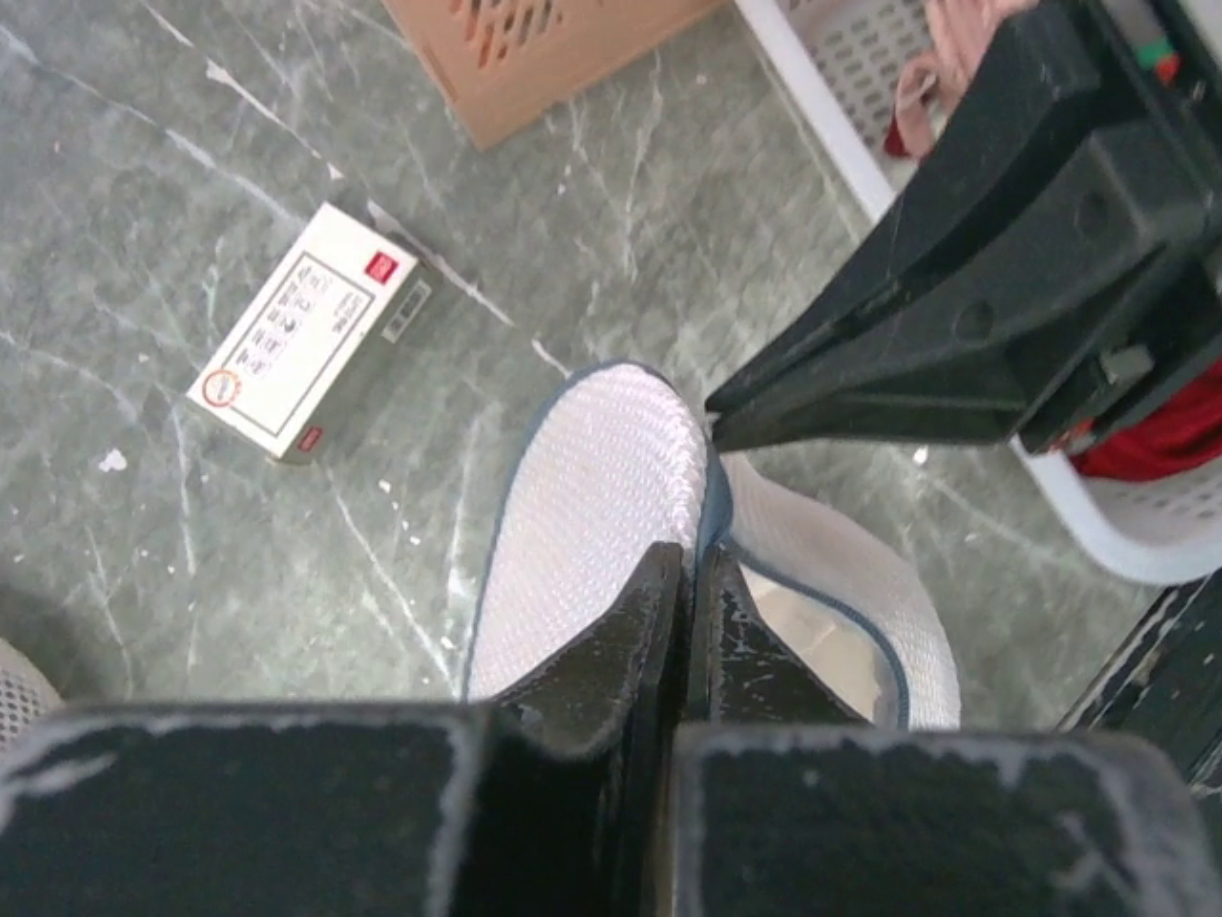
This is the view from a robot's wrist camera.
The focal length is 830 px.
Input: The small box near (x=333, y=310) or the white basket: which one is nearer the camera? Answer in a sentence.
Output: That would be the white basket.
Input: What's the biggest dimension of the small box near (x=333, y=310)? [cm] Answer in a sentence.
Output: I make the small box near (x=333, y=310) about 11.0 centimetres.
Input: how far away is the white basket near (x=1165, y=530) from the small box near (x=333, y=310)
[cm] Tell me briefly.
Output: Close to 36.9 centimetres.
